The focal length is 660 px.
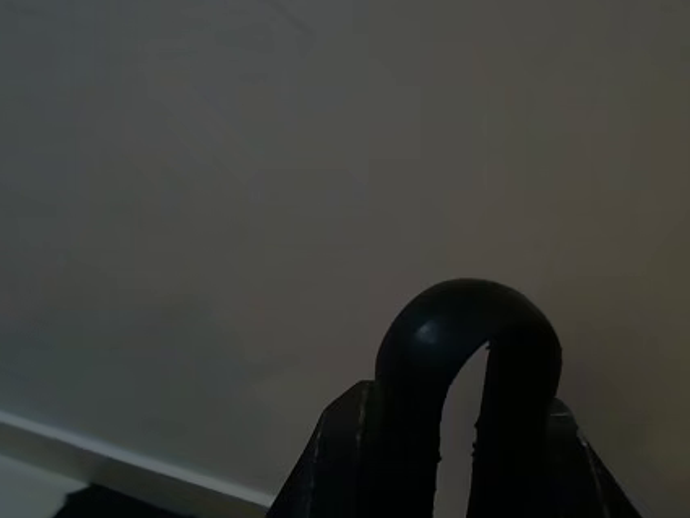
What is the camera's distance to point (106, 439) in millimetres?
913

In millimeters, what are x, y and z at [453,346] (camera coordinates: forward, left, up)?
(77, -13, -10)

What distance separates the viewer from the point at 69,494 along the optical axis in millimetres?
971

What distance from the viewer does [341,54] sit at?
48.9cm

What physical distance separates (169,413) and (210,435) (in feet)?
0.193

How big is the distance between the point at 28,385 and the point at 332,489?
0.968 metres

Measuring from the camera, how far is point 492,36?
439mm

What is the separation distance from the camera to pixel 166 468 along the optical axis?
2.909 feet

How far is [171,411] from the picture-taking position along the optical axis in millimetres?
818

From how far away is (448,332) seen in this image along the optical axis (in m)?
0.077

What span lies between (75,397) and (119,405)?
77mm

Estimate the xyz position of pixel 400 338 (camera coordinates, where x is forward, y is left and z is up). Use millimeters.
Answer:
(83, -7, -10)

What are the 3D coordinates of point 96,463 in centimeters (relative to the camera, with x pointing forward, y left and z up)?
(94.2, 35.2, -29.1)

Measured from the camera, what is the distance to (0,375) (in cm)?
93.7

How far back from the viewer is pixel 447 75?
46.5 centimetres
